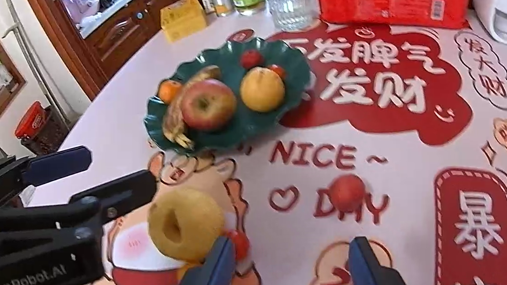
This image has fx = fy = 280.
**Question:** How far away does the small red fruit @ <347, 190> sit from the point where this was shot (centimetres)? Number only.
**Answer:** 23.7

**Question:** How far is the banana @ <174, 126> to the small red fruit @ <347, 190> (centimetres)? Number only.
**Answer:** 22.0

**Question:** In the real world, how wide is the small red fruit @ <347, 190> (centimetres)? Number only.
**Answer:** 3.3

